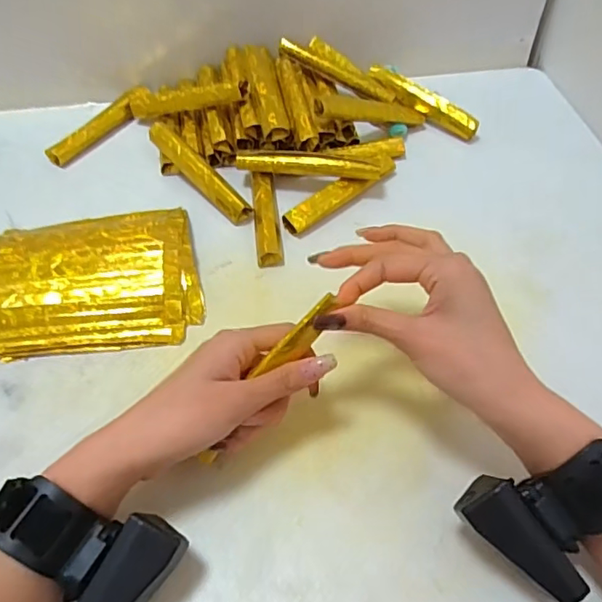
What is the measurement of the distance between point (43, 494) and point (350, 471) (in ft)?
0.591

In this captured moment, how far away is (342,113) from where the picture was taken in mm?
513

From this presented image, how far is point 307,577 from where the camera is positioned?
31.6 cm

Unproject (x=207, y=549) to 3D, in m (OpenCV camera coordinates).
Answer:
(-0.055, 0.146, 0.323)

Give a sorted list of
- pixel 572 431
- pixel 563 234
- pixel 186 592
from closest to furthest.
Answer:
pixel 572 431, pixel 186 592, pixel 563 234

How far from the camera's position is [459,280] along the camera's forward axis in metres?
0.303

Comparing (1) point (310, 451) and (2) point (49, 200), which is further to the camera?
(2) point (49, 200)

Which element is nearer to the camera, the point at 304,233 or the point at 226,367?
the point at 226,367

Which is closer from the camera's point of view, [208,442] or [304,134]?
[208,442]

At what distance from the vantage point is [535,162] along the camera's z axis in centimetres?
54.6

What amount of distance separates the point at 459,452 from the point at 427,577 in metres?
0.080

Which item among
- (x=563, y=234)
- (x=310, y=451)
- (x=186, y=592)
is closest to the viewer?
(x=186, y=592)

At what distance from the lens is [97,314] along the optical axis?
1.361 feet

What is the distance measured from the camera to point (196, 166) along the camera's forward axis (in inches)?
19.78

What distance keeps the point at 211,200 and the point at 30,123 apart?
9.44 inches

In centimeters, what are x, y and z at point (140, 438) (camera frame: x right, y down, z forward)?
(-8.5, 7.3, 29.1)

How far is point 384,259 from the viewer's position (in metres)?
0.326

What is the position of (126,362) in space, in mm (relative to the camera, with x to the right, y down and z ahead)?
(-129, 45, 405)

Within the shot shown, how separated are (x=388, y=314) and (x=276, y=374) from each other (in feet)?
0.243

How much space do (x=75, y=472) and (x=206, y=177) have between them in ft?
0.976

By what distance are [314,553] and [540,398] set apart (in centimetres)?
15.8

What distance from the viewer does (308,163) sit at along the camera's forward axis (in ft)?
1.637

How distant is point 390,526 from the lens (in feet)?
1.098
